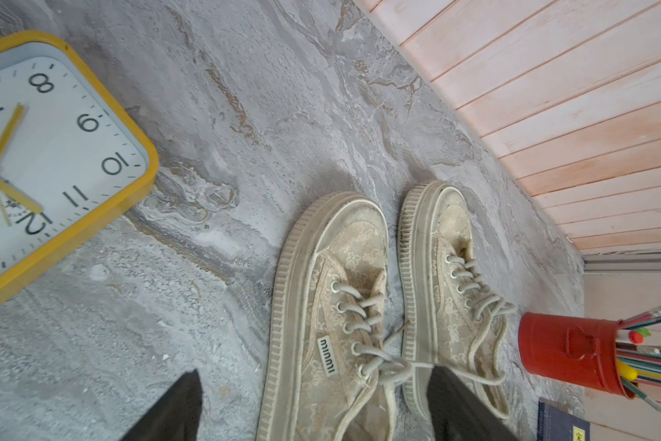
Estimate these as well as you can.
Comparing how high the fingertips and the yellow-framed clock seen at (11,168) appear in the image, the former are lower.
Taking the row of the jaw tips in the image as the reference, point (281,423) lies below it.
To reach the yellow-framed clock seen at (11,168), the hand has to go left.
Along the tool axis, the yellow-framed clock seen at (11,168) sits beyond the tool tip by 9 centimeters.
